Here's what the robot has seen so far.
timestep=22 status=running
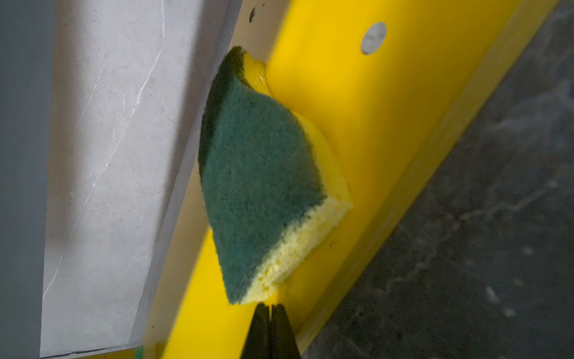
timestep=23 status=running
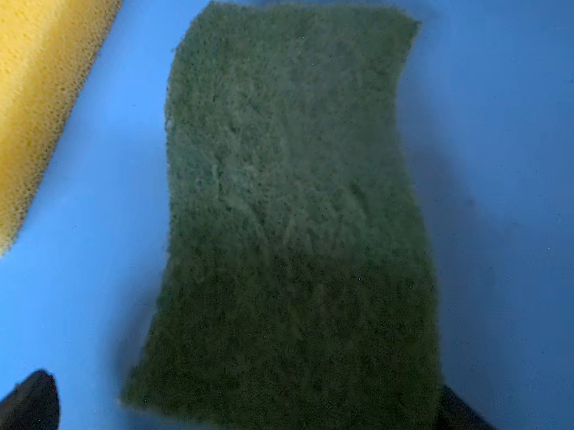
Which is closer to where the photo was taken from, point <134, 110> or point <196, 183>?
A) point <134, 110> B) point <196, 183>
B
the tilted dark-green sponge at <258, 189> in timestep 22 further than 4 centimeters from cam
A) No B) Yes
B
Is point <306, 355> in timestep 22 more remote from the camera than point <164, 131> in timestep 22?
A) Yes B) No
B
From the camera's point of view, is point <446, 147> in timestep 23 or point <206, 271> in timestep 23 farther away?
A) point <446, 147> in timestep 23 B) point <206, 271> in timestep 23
A
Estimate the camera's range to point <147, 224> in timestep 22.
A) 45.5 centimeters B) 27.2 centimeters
A
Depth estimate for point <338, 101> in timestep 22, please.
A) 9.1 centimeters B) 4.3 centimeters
A
